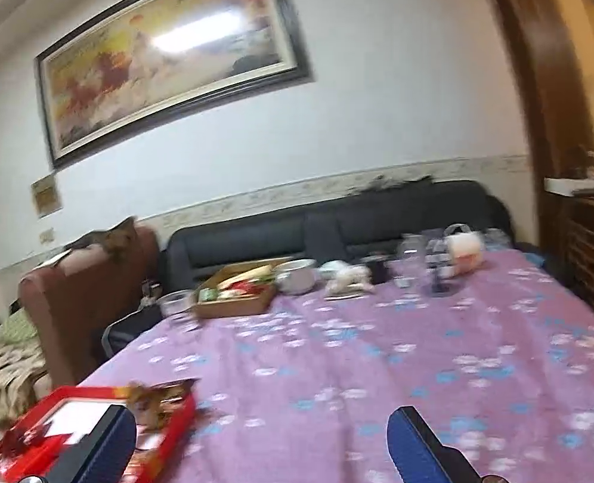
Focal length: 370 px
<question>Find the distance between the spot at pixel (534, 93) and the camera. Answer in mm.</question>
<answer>1450 millimeters</answer>
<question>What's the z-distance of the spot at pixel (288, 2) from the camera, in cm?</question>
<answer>184 centimeters</answer>
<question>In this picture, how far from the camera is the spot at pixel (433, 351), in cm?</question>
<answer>49 centimeters</answer>
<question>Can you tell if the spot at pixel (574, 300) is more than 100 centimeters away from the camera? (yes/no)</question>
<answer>no</answer>
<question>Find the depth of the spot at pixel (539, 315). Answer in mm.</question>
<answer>490 millimeters</answer>
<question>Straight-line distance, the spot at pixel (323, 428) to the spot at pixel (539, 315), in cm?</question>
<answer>40 centimeters</answer>
